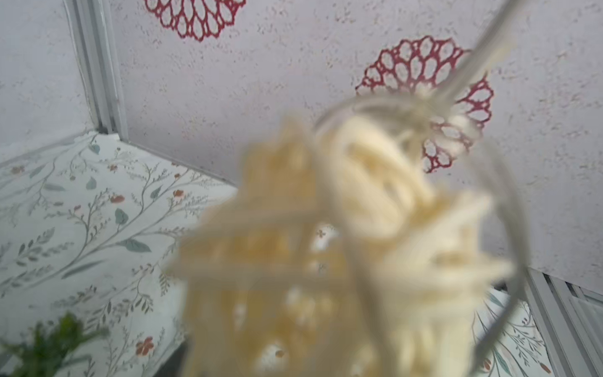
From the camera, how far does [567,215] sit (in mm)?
356

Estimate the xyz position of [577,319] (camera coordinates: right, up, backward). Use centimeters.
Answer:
(34.7, -15.3, -34.9)

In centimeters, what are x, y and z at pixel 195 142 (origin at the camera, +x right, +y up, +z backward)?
(-20.1, 8.3, -53.8)

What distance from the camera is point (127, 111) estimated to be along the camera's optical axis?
0.544m

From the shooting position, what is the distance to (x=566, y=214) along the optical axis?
35.6 cm

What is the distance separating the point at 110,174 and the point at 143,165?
0.042 metres

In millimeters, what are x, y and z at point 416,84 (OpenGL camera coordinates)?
(146, 125, -349)

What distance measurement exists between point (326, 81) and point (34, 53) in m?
0.408

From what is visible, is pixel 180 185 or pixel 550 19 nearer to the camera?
pixel 550 19

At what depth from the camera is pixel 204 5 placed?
1.336ft

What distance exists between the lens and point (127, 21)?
0.460m

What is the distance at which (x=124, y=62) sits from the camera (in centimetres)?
49.7

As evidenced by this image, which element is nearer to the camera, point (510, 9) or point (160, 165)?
point (510, 9)

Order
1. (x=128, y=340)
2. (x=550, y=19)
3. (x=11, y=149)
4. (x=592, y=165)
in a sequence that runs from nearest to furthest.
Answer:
(x=128, y=340)
(x=550, y=19)
(x=592, y=165)
(x=11, y=149)

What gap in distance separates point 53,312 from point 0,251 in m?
0.101

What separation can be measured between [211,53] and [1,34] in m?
0.253

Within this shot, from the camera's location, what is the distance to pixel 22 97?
15.83 inches

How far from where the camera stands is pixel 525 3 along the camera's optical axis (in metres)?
0.278

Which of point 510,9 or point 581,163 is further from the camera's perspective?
point 581,163

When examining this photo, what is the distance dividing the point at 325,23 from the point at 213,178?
0.257 metres

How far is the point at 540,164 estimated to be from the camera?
0.339 metres

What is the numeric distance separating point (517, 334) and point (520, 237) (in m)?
0.131

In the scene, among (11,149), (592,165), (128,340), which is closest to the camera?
(128,340)
